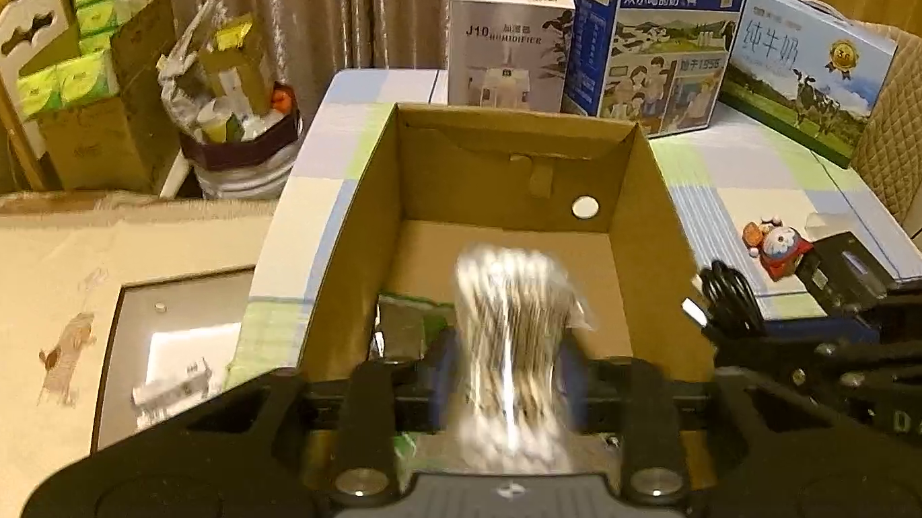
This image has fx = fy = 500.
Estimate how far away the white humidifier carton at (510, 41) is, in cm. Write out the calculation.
True size ~ 13.4 cm
Edges: (446, 36), (568, 46)
Size in the image = sqrt((568 - 446)**2 + (46 - 36)**2) = 122 px
Distance = focal length * true size / size in the image = 500 * 13.4 / 122 = 54.9 cm
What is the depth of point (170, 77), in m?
0.86
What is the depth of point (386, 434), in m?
0.07
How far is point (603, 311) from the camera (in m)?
0.42
